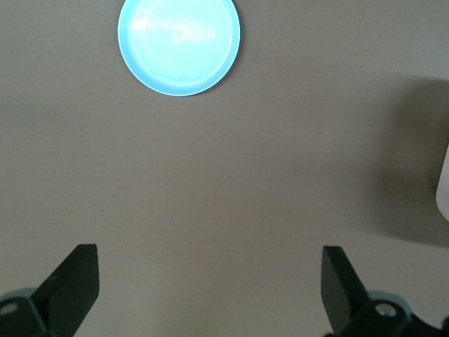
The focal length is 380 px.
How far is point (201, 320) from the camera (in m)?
0.658
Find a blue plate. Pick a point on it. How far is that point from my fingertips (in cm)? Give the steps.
Where the fingertips would meet: at (209, 267), depth ≈ 16.4 cm
Blue plate: at (178, 19), depth ≈ 57.5 cm
Ahead = object depth - fingertip depth = 57.5 - 16.4 = 41.1 cm
Right of the fingertips ≈ -7.2 cm
Down from the fingertips ≈ -22.1 cm
Straight-line distance = sqrt(ahead^2 + right^2 + down^2) = sqrt(41.1^2 + (-7.2)^2 + (-22.1)^2) = 47.2 cm
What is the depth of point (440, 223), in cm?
59.6
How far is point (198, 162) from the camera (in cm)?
61.3
